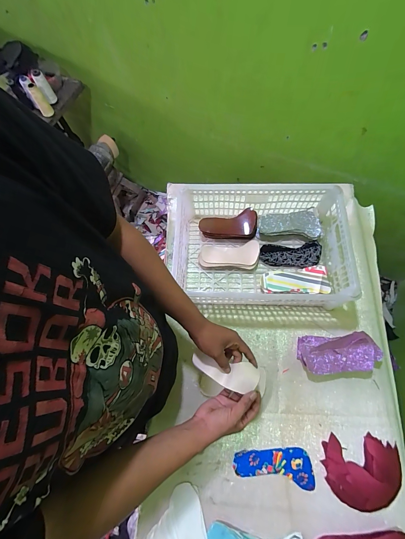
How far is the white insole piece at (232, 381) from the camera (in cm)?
54.2
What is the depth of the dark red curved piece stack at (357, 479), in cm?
57.1
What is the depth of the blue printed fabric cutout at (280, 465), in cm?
58.7
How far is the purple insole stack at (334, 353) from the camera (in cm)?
64.2
